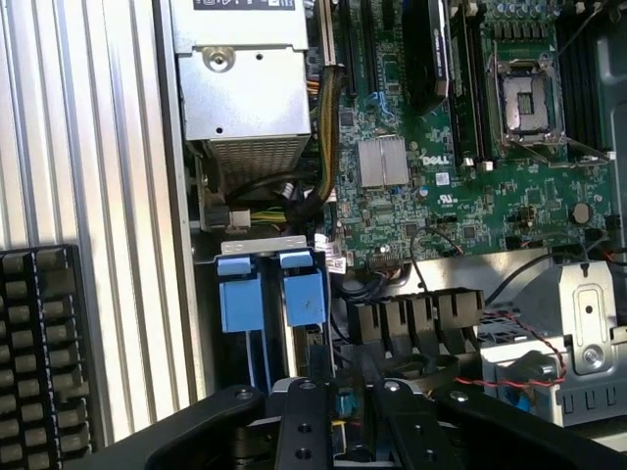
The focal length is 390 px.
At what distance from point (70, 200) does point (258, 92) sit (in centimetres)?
24.0

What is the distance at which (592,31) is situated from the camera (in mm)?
392

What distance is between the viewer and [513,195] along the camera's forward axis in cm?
37.9

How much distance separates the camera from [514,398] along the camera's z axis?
246 millimetres

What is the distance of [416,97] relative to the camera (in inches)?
13.05

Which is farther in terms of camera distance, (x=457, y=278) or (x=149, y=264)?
(x=457, y=278)

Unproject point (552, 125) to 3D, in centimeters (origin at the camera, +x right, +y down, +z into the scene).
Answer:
(24.1, -11.4, 38.4)

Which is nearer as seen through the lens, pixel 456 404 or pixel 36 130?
pixel 456 404

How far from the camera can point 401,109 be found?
1.185ft

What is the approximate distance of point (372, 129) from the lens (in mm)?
357

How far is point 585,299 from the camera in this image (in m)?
0.30

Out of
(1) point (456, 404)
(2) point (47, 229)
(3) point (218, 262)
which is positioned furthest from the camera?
(2) point (47, 229)

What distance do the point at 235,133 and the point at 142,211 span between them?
19.7 centimetres

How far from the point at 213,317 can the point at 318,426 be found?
0.13 m

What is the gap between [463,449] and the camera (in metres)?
0.09

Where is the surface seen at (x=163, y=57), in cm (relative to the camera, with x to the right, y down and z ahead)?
(-7.2, -8.8, 18.4)

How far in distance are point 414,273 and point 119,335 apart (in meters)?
0.28

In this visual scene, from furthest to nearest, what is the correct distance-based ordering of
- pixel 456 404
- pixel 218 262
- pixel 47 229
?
pixel 47 229 → pixel 218 262 → pixel 456 404

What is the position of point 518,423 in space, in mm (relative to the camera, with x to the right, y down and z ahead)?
(46, 42, 86)

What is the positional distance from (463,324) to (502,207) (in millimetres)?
150

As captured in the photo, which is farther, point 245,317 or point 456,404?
point 245,317

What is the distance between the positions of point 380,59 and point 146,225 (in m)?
0.27

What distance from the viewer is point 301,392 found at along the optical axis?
10.3cm
